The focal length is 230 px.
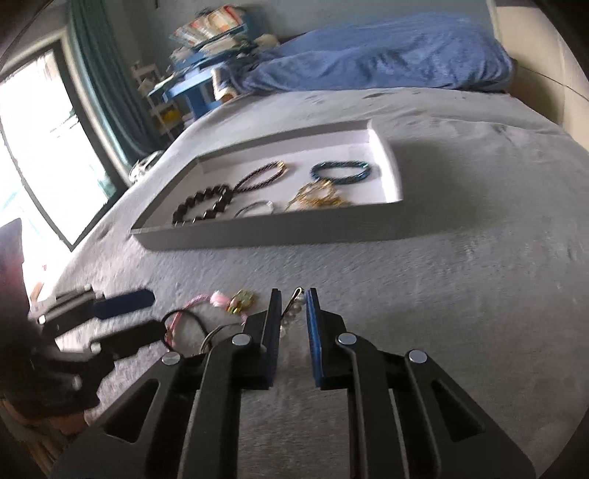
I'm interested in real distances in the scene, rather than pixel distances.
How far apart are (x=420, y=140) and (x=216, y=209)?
11.84 inches

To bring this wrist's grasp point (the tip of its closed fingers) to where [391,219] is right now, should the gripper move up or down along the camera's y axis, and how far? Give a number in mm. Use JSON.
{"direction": "up", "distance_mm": 52}

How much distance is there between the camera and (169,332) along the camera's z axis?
6.07 inches

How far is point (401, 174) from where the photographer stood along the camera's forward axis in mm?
221

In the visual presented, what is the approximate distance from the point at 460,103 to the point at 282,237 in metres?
0.615

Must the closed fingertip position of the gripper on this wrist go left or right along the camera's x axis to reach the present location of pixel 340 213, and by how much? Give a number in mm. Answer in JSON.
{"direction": "right", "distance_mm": 33}

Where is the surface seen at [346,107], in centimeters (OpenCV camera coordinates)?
(13.0, -31.7, 45.9)

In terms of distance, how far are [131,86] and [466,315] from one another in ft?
7.982

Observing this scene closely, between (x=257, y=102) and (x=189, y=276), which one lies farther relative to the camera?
(x=257, y=102)

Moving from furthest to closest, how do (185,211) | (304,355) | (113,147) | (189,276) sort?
1. (113,147)
2. (185,211)
3. (189,276)
4. (304,355)

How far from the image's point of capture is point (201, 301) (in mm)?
172

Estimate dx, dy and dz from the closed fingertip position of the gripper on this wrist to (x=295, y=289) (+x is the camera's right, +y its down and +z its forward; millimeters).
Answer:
(1, -3, 29)

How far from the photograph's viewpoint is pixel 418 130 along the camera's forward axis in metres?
0.298

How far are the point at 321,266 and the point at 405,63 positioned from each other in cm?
95.7

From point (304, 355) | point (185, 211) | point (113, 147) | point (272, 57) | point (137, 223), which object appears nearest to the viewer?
point (304, 355)

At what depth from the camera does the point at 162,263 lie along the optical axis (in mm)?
224

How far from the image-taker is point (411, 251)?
15.2 centimetres

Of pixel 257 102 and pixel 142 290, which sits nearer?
pixel 142 290

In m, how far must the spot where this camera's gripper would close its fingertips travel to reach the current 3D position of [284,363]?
0.037

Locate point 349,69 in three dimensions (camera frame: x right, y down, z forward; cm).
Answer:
(23.6, -69.9, 70.3)

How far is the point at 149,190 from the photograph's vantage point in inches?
15.91

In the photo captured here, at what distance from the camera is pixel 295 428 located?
0.297 feet

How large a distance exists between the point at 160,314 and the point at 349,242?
17.6 centimetres

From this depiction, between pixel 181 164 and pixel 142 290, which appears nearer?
pixel 142 290

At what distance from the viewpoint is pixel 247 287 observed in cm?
17.1

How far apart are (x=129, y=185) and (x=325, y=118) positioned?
205.8 cm

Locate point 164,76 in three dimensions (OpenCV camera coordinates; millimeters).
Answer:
(-939, -1223, 1145)
